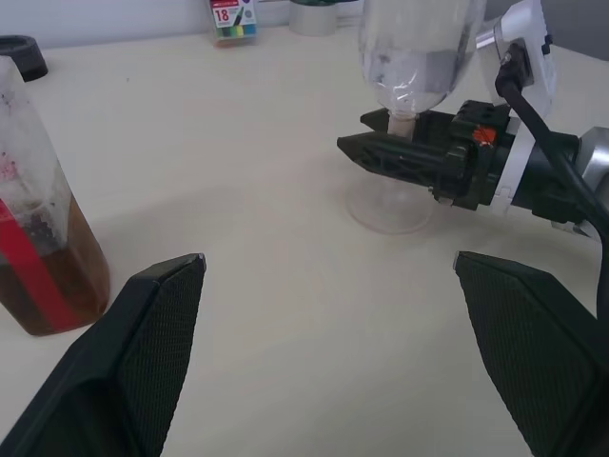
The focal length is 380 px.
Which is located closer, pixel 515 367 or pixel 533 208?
pixel 515 367

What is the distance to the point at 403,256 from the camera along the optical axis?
0.853 ft

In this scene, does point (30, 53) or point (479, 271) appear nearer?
point (479, 271)

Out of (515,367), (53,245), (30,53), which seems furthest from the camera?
(30,53)

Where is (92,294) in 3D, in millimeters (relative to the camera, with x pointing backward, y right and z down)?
(-206, -117, 36)

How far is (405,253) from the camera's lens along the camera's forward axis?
26.2cm

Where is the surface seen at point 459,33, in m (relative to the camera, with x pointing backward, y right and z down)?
(-0.186, 0.077, -0.098)

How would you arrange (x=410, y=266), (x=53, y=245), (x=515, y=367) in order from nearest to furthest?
(x=515, y=367)
(x=53, y=245)
(x=410, y=266)

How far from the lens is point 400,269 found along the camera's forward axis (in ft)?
0.823

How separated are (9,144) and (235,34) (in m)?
0.472

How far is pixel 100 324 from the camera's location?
65mm

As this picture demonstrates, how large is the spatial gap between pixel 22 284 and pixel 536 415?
0.689 feet

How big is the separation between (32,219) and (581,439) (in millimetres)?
198

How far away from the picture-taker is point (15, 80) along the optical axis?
160 millimetres

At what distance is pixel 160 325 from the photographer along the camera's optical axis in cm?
7.1

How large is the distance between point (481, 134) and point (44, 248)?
232mm

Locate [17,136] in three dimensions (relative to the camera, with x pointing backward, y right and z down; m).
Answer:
(-0.152, -0.118, -0.038)

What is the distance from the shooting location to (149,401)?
0.066 meters

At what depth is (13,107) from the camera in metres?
0.152

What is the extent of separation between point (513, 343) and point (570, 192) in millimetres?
166

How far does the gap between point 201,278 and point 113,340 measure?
0.040 metres

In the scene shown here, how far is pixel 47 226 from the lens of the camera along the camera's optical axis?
6.65 inches

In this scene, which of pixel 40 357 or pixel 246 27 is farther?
pixel 246 27
